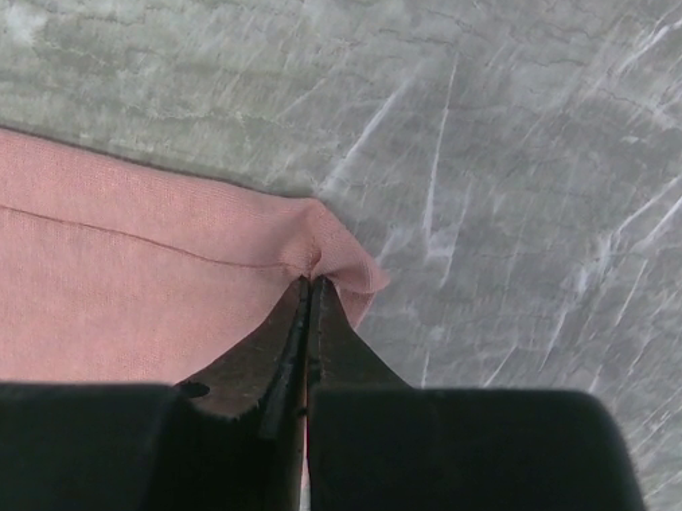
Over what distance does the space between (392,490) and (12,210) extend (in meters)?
0.13

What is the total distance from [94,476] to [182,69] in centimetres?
10.8

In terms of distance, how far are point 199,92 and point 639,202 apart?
0.14 m

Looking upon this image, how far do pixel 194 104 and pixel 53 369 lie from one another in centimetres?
8.3

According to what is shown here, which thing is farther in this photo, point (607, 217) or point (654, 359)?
point (654, 359)

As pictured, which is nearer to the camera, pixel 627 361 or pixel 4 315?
pixel 4 315

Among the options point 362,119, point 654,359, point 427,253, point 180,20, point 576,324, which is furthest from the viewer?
point 654,359

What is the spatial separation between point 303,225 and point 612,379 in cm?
14.3

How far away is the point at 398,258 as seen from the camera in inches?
6.24

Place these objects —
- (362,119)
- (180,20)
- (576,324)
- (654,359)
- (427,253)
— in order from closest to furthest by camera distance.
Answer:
(180,20), (362,119), (427,253), (576,324), (654,359)

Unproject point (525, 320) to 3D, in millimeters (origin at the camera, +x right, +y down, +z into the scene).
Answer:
(63, 22, 183)

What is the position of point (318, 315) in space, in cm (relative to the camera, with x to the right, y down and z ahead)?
(-0.5, 1.3, 11.5)

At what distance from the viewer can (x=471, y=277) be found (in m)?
0.17

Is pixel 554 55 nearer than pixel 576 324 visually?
Yes

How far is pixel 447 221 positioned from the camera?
0.16m

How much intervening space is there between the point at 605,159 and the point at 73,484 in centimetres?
17.0

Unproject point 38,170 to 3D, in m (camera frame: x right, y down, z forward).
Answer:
(-0.071, -0.020, 0.120)

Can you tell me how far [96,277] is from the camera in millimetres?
136

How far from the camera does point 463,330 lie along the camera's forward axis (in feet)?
0.58

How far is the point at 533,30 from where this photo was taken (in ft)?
0.46

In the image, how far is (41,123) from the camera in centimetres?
11.7

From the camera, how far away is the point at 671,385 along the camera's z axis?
0.722ft

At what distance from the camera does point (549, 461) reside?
0.105 ft
